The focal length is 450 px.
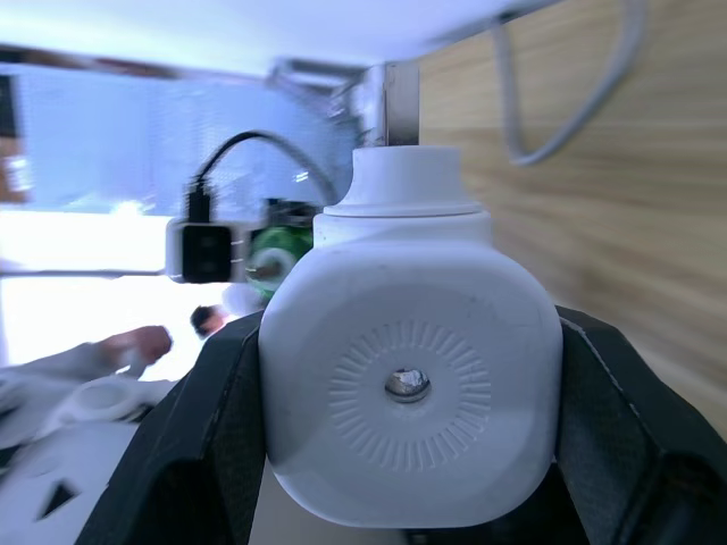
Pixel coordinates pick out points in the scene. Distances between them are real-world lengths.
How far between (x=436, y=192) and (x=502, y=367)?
0.112 feet

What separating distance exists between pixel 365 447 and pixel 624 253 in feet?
0.974

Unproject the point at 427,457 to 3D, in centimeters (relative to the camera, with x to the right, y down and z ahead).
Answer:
(1.2, 3.6, 8.6)

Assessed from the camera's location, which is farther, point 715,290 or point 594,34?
point 594,34

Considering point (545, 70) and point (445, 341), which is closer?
point (445, 341)

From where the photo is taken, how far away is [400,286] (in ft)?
0.254

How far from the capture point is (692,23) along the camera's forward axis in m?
0.269

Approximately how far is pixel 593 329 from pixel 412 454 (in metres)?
0.041

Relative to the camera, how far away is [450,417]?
8.4 centimetres

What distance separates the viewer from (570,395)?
8.0cm

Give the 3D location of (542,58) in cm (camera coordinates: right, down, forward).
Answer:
(16.4, -19.7, 40.3)

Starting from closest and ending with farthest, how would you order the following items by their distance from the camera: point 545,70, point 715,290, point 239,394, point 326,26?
1. point 239,394
2. point 715,290
3. point 545,70
4. point 326,26

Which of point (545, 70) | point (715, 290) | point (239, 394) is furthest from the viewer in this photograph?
point (545, 70)

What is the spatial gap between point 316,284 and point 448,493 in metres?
0.048

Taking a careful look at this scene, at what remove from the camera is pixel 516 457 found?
3.29 inches

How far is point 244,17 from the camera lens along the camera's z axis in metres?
0.675

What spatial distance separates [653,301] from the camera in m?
0.290

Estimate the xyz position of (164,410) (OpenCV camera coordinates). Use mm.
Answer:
(-29, 20, 64)

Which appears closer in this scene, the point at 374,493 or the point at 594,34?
the point at 374,493

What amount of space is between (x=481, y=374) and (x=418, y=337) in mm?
13

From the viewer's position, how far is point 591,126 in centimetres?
34.1

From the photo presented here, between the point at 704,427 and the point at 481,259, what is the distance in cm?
3.9

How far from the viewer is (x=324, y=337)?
3.11 inches
